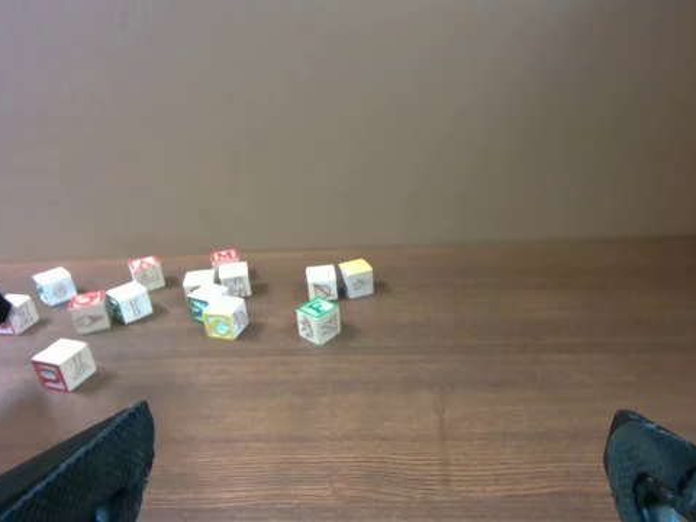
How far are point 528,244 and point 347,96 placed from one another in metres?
0.305

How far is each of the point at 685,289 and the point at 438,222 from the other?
29.5 centimetres

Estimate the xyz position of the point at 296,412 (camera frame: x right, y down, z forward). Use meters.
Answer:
(-0.039, 0.117, 0.365)

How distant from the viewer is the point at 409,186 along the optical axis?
1.980 feet

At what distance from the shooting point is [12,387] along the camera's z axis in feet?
1.361

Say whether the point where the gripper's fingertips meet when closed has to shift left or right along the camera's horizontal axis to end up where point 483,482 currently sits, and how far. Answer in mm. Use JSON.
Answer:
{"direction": "right", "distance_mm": 81}

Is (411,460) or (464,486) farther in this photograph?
(411,460)

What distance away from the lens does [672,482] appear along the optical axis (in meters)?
0.071

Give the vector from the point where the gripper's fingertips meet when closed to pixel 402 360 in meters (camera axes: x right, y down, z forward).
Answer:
(0.042, 0.053, 0.319)

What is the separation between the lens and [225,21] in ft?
1.732

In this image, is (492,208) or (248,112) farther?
(492,208)

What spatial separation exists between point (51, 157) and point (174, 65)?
0.199m

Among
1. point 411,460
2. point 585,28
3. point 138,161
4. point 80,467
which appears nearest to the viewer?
point 80,467

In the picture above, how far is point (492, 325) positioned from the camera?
1.483ft

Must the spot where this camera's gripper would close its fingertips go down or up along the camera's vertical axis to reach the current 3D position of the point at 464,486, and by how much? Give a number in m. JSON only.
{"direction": "down", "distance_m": 0.109}

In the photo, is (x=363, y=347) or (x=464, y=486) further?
(x=363, y=347)

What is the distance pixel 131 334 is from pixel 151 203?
8.29 inches

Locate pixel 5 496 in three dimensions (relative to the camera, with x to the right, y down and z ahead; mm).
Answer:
(-44, 30, 63)

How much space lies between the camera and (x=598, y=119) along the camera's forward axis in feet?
1.831

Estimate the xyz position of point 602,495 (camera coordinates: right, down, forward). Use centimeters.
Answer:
(15.8, 14.6, 28.0)

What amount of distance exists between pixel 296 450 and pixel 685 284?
45.8 centimetres

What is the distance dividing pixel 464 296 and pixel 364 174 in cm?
20.4

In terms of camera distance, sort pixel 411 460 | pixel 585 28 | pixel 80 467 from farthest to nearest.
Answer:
pixel 585 28
pixel 411 460
pixel 80 467

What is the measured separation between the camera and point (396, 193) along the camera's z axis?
0.608m

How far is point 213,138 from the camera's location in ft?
1.920

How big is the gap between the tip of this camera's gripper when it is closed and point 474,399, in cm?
29.3

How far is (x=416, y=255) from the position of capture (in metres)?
0.606
